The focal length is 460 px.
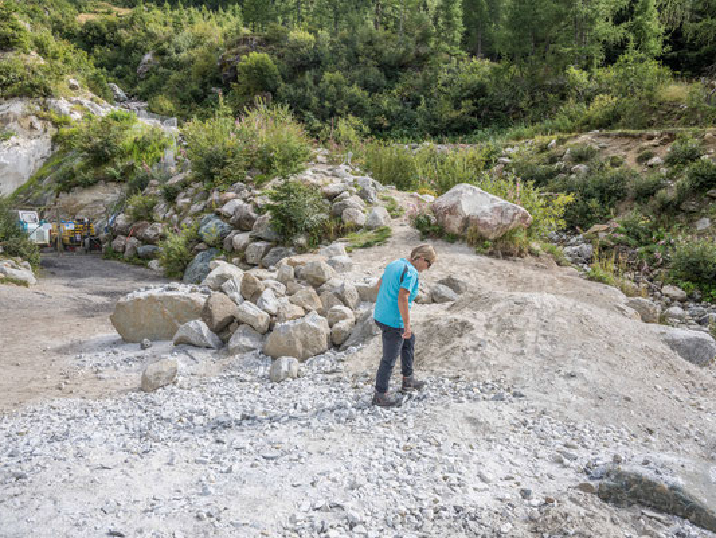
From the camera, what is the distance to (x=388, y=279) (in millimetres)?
3782

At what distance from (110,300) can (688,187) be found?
37.5 ft

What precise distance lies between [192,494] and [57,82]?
1900 centimetres

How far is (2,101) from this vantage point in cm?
1578

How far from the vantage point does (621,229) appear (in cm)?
947

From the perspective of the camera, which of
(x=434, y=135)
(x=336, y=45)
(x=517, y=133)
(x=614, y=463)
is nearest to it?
(x=614, y=463)

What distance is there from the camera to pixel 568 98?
1832 cm

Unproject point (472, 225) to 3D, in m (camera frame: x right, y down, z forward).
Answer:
(1.91, -0.73, 7.69)

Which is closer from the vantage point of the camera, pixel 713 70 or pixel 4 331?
pixel 4 331

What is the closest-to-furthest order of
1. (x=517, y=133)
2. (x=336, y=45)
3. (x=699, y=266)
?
(x=699, y=266), (x=517, y=133), (x=336, y=45)

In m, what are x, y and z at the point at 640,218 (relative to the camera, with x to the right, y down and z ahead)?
(5.90, -1.05, 9.55)

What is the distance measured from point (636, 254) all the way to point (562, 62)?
1518 centimetres

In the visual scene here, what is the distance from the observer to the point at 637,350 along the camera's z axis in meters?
4.38

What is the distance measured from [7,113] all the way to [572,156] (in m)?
17.9

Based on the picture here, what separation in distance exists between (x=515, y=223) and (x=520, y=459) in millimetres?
5349

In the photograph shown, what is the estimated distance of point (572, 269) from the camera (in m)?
7.54

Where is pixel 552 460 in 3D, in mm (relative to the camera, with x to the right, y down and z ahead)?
(1240, 1217, 2920)

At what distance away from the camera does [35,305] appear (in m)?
7.11

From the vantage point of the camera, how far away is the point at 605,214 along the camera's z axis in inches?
412

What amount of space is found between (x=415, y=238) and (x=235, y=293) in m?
3.60

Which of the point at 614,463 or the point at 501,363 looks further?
the point at 501,363

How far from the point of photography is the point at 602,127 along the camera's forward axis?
15.3 meters

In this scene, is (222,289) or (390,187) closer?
(222,289)
